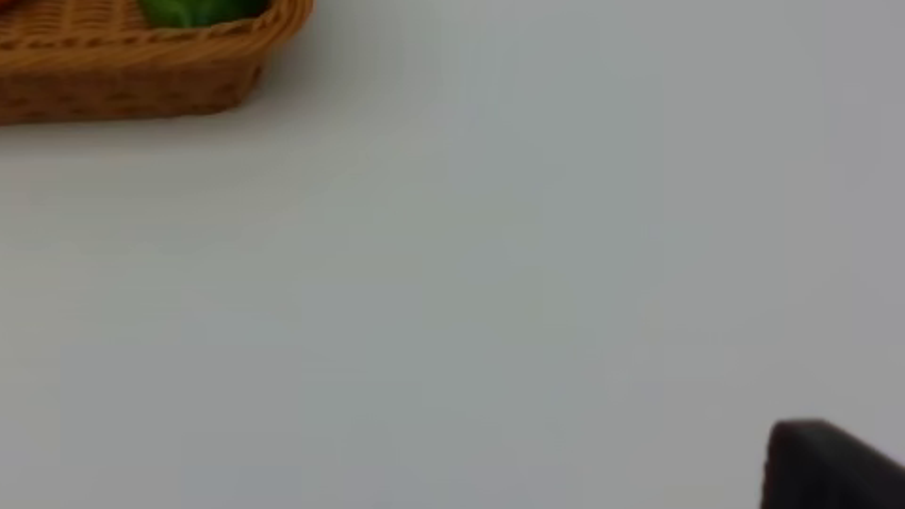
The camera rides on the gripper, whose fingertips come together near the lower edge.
Prompt: how far in front of the tool tip is the tan basket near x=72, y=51, along the approach
Use a full sentence.
Response: In the gripper's forward direction, the gap from the tips to the tan basket measures 36.6 cm.

Prompt: What lateral correction lines the TCP up with the tan basket? Use a full sentence.
Response: With respect to the gripper tips, the lateral displacement of the tan basket is 9.8 cm to the left.

